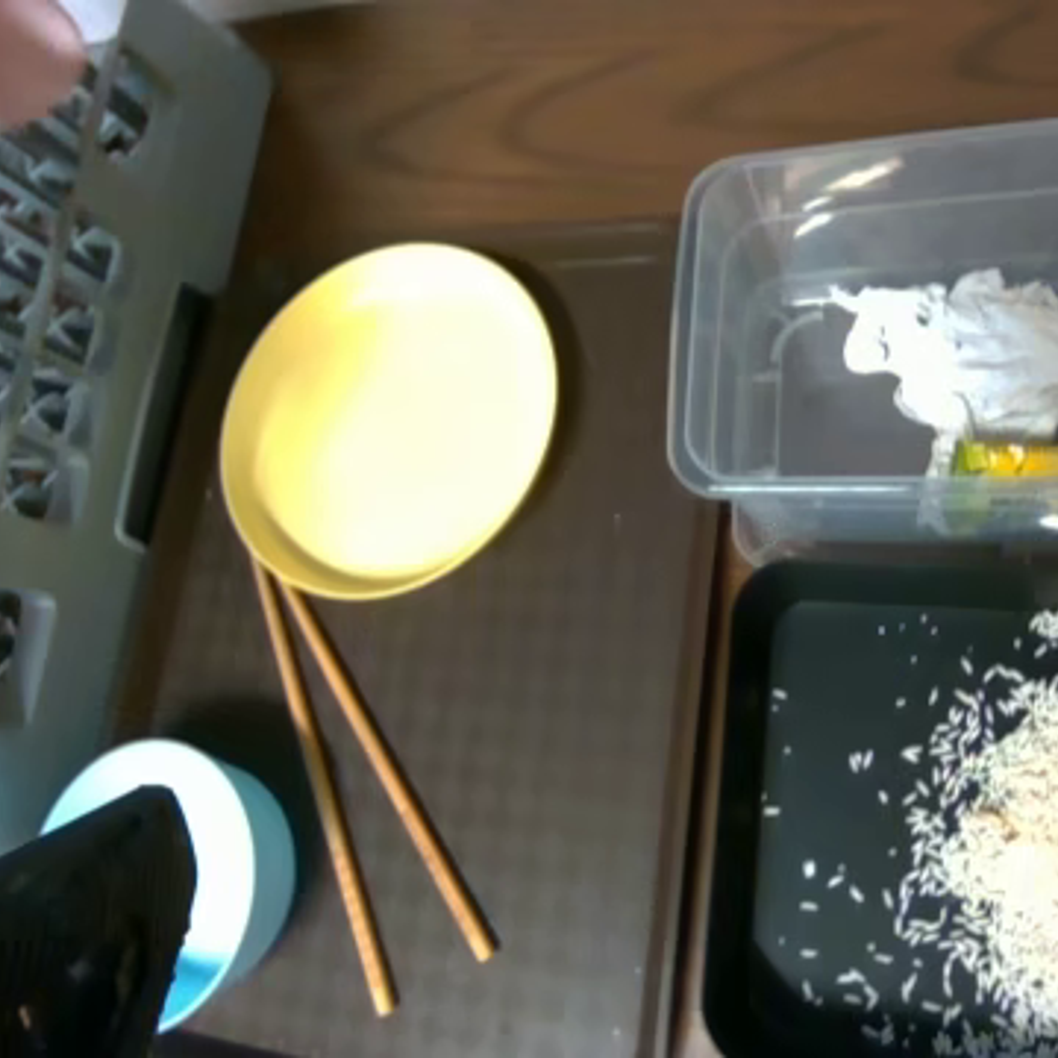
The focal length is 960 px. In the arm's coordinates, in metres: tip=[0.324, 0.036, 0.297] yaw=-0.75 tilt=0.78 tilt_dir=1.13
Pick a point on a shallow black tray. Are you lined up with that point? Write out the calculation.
Shallow black tray: at (830, 636)
Where the gripper would land if lowered straight down: (875, 839)
Error right in the picture ≈ -0.013 m
Error up in the picture ≈ 0.080 m
Picture right, in the arm's axes = (cos(yaw), sin(yaw)) = (cos(-0.75), sin(-0.75)) = (0.732, -0.682)
Picture up, in the arm's axes = (-sin(yaw), cos(yaw)) = (0.682, 0.732)
Move = error right × picture right + error up × picture up = -0.013 × (0.732, -0.682) + 0.080 × (0.682, 0.732) = (0.045, 0.067) m
Goal = tip + move = (0.324, 0.036) + (0.045, 0.067) = (0.369, 0.103) m
Length of the move = √(0.045² + 0.067²) = 0.081 m
Lined up (within 0.02 m)? 0.081 ≥ 0.02, so no
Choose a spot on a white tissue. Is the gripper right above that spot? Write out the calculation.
White tissue: at (1015, 368)
Where the gripper would land if lowered straight down: (875, 839)
Error right in the picture ≈ 0.067 m
Error up in the picture ≈ 0.180 m
Picture right, in the arm's axes = (cos(yaw), sin(yaw)) = (cos(-0.75), sin(-0.75)) = (0.732, -0.682)
Picture up, in the arm's axes = (-sin(yaw), cos(yaw)) = (0.682, 0.732)
Move = error right × picture right + error up × picture up = 0.067 × (0.732, -0.682) + 0.180 × (0.682, 0.732) = (0.172, 0.086) m
Goal = tip + move = (0.324, 0.036) + (0.172, 0.086) = (0.496, 0.122) m
Length of the move = √(0.172² + 0.086²) = 0.192 m
Lined up (within 0.02 m)? 0.192 ≥ 0.02, so no
